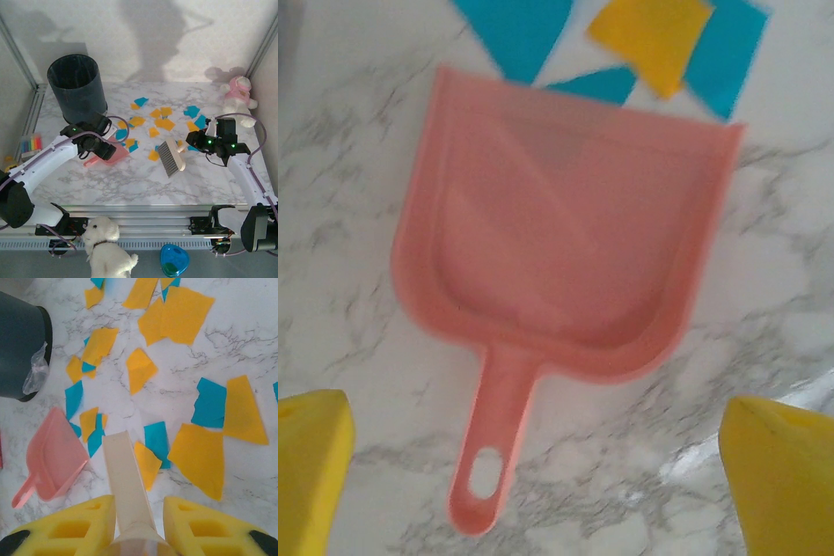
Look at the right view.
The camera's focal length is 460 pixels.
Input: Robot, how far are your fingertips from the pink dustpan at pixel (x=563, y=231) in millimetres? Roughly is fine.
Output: The fingertips are 140 millimetres from the pink dustpan at pixel (x=563, y=231).
